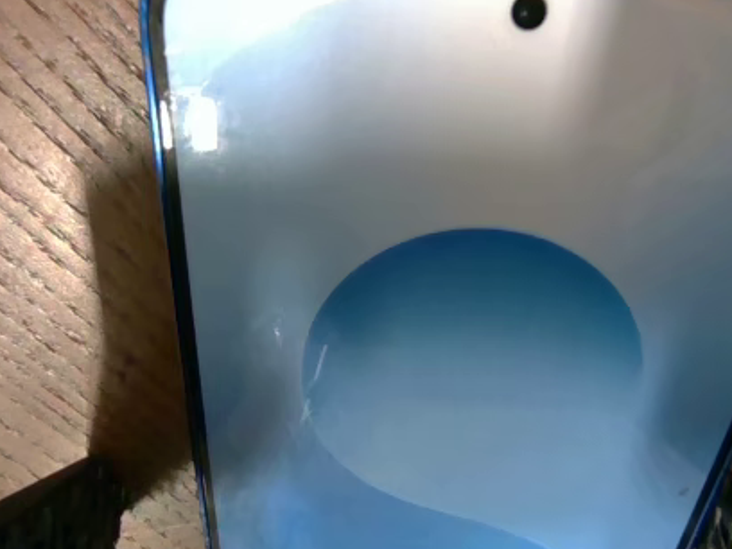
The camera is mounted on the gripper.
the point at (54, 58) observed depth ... 0.068 metres
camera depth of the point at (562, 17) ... 0.056 metres
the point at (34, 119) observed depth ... 0.071 metres
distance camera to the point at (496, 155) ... 0.063 metres
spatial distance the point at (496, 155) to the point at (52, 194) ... 0.055 metres
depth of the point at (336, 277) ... 0.070 metres
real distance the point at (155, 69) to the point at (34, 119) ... 0.020 metres
